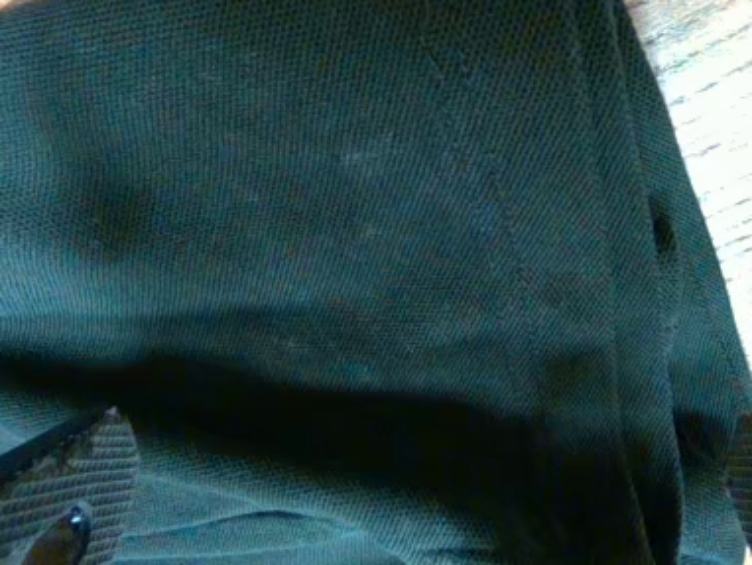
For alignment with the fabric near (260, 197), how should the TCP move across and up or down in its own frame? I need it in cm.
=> left: 3.1, up: 2.5
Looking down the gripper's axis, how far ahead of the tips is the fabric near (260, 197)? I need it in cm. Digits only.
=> 3.4
